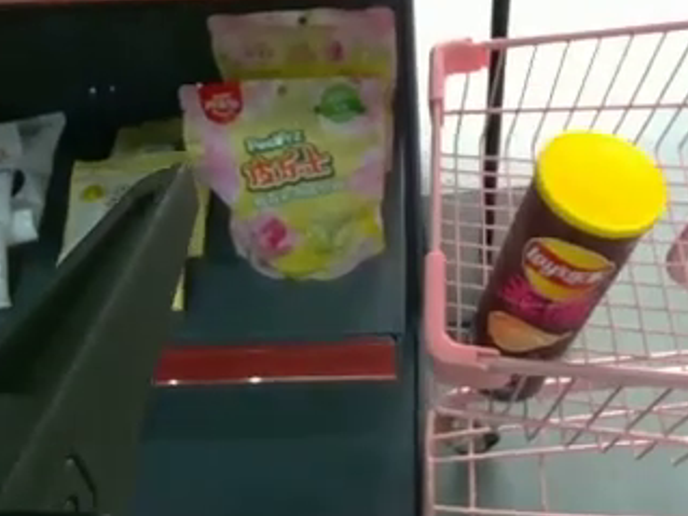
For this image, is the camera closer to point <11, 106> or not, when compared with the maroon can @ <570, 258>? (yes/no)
No.
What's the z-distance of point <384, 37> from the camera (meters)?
It's 0.645 m away.
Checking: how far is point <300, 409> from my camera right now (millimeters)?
It's 1037 mm away.
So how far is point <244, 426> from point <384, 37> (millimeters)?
Somewhere around 614 mm.
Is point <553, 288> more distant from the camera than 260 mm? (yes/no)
Yes.
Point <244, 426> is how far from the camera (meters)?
Close to 1.035 m.
